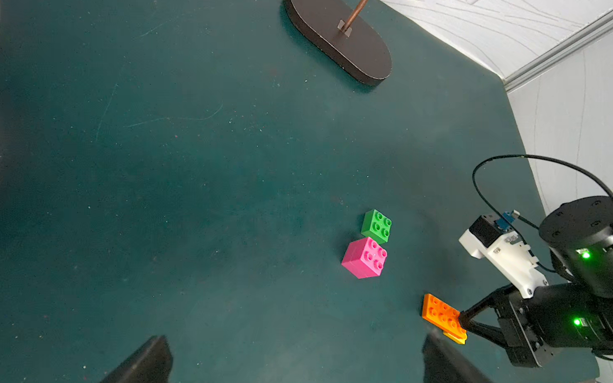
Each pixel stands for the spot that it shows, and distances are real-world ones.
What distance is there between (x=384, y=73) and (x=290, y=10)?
18.3cm

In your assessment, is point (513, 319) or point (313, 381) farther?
point (513, 319)

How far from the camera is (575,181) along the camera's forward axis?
0.645 meters

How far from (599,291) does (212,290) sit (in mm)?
344

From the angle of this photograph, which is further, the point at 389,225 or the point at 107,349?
the point at 389,225

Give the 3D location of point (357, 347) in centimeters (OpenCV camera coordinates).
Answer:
(5.8, 16.6, 31.5)

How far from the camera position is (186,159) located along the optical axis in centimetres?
29.0

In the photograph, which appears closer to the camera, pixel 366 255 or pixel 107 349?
pixel 107 349

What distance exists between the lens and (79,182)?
23.8 centimetres

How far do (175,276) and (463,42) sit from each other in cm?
82.0

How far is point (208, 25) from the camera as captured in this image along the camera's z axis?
14.15 inches

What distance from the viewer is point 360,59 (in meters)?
0.468

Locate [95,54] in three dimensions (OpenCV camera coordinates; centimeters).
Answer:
(-21.4, -12.9, 27.8)

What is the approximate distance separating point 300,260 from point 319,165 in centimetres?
12.3

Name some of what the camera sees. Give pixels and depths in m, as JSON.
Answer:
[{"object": "counter", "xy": [162, 172], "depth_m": 0.274}, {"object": "pink brick", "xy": [366, 257], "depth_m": 0.317}]

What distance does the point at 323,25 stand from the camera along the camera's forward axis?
1.475 ft

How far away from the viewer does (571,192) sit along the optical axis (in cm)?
64.6

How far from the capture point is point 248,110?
348mm
